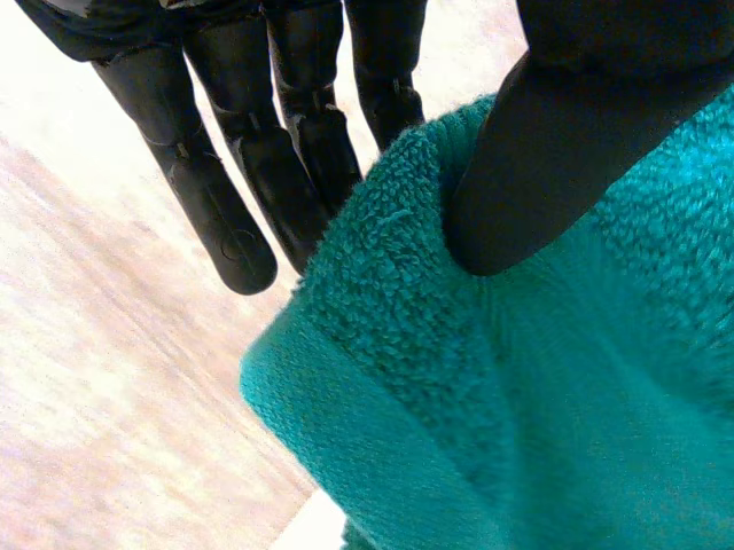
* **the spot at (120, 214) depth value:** 582 mm.
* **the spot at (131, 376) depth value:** 545 mm.
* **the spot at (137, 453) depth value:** 530 mm.
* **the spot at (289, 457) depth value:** 610 mm.
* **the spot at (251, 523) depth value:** 568 mm.
